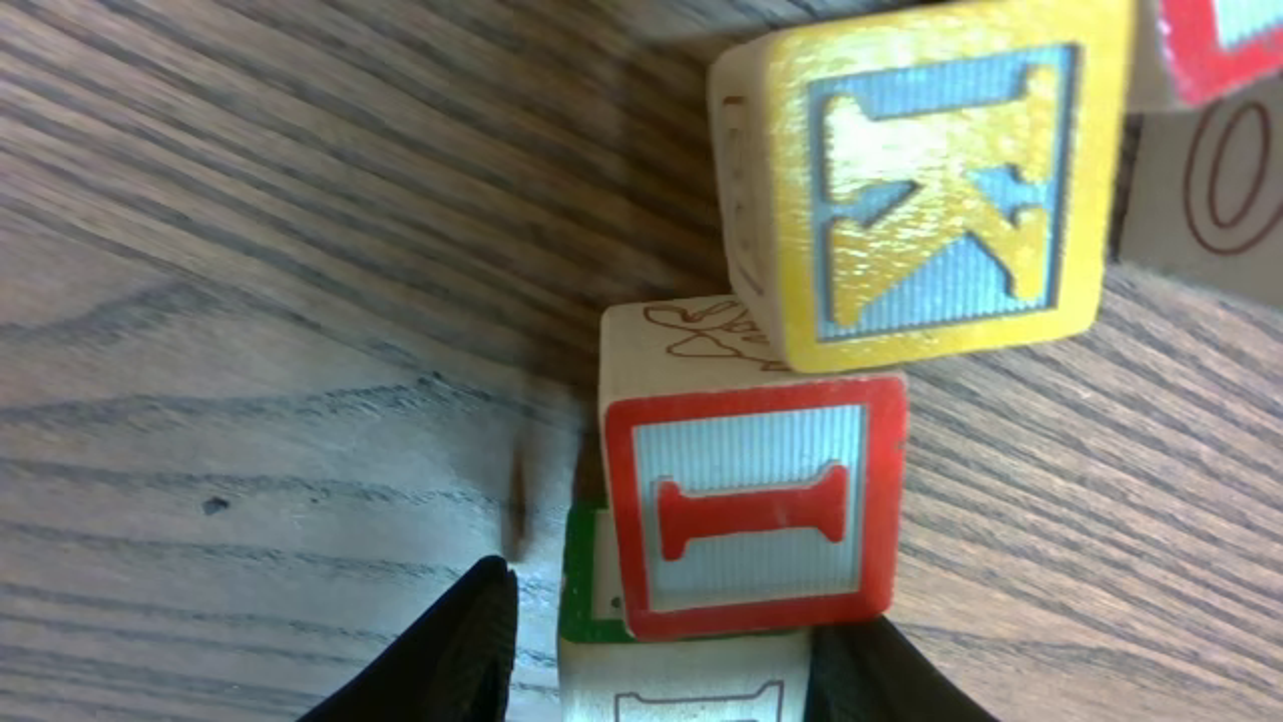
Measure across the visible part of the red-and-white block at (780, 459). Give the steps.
True size ≈ 3.0 cm
Opposite edges: (608, 475), (903, 448)
Apparent size = √((903 − 608)² + (475 − 448)²) = 296 px
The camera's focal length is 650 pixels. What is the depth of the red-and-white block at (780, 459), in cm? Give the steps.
Distance from the camera = focal length × true size / apparent size = 650 × 3.0 / 296 = 6.6 cm
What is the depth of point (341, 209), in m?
0.08
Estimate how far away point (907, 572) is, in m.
0.11
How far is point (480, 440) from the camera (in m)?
0.10
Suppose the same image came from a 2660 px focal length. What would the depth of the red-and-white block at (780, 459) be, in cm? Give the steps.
Distance from the camera = focal length × true size / apparent size = 2660 × 3.0 / 296 = 27.0 cm
